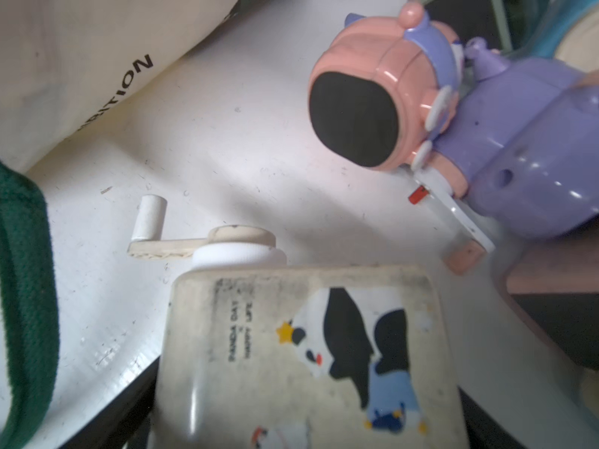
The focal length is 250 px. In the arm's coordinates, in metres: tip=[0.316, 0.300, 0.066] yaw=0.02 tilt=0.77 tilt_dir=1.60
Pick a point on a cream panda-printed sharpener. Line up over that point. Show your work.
Cream panda-printed sharpener: at (305, 350)
Spot straight below the gripper: (294, 365)
Offset right in the image ≈ 0.003 m
Offset up in the image ≈ 0.011 m
Image right, in the arm's axes = (cos(yaw), sin(yaw)) = (cos(0.02), sin(0.02)) = (1.000, 0.020)
Image up, in the arm's axes = (-sin(yaw), cos(yaw)) = (-0.020, 1.000)
Move = offset right × image right + offset up × image up = 0.003 × (1.000, 0.020) + 0.011 × (-0.020, 1.000) = (0.003, 0.011) m
Goal = tip + move = (0.316, 0.300) + (0.003, 0.011) = (0.319, 0.311) m
Distance to move = √(0.003² + 0.011²) = 0.011 m
Lined up before moving (within 0.02 m)? 0.011 < 0.02, so yes
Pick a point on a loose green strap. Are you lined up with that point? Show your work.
Loose green strap: at (20, 272)
Spot straight below the gripper: (294, 365)
Offset right in the image ≈ -0.112 m
Offset up in the image ≈ 0.032 m
Image right, in the arm's axes = (cos(yaw), sin(yaw)) = (cos(0.02), sin(0.02)) = (1.000, 0.020)
Image up, in the arm's axes = (-sin(yaw), cos(yaw)) = (-0.020, 1.000)
Move = offset right × image right + offset up × image up = -0.112 × (1.000, 0.020) + 0.032 × (-0.020, 1.000) = (-0.113, 0.030) m
Goal = tip + move = (0.316, 0.300) + (-0.113, 0.030) = (0.203, 0.330) m
Distance to move = √((-0.113)² + 0.030²) = 0.117 m
Lined up (within 0.02 m)? 0.117 ≥ 0.02, so no
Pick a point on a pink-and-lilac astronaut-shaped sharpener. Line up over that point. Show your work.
Pink-and-lilac astronaut-shaped sharpener: at (499, 148)
Spot straight below the gripper: (294, 365)
Offset right in the image ≈ 0.099 m
Offset up in the image ≈ 0.088 m
Image right, in the arm's axes = (cos(yaw), sin(yaw)) = (cos(0.02), sin(0.02)) = (1.000, 0.020)
Image up, in the arm's axes = (-sin(yaw), cos(yaw)) = (-0.020, 1.000)
Move = offset right × image right + offset up × image up = 0.099 × (1.000, 0.020) + 0.088 × (-0.020, 1.000) = (0.097, 0.090) m
Goal = tip + move = (0.316, 0.300) + (0.097, 0.090) = (0.413, 0.390) m
Distance to move = √(0.097² + 0.090²) = 0.132 m
Lined up before moving (within 0.02 m)? 0.132 ≥ 0.02, so no
